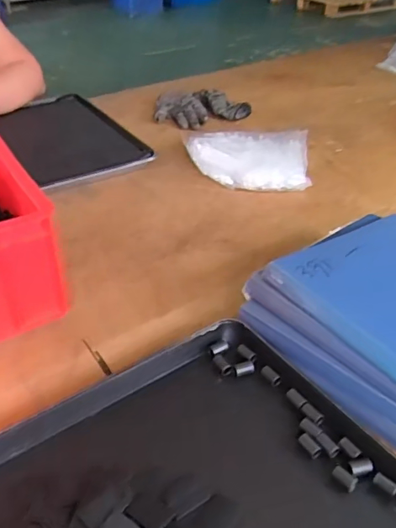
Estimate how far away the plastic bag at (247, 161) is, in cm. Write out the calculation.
Edge pixels: (188, 155), (307, 154)
Physical size ≈ 21.3 cm
Apparent size = √((307 - 188)² + (155 - 154)²) = 119 px
Focal length ≈ 510 px
Distance from the camera = focal length · physical size / apparent size = 510 · 21.3 / 119 = 91.3 cm
